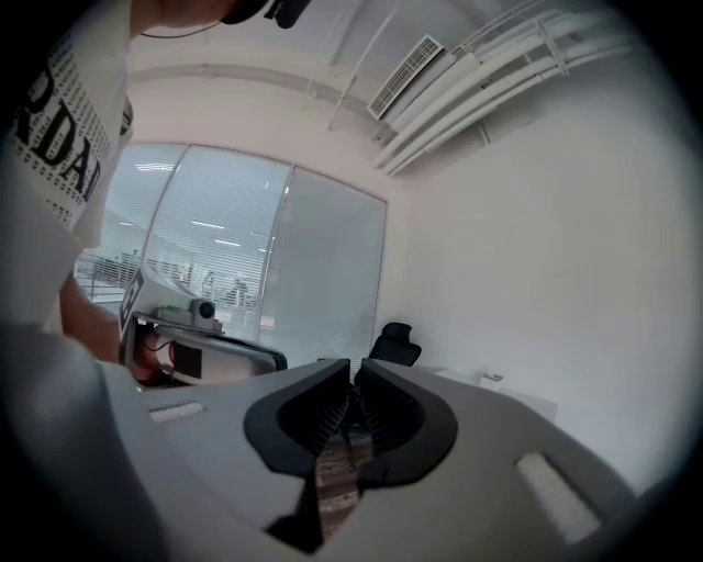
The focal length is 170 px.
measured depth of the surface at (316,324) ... 1418 millimetres.
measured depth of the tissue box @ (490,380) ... 798 millimetres.
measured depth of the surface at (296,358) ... 1326 millimetres.
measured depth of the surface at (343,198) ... 1568 millimetres.
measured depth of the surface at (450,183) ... 1338 millimetres.
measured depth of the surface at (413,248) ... 1725 millimetres.
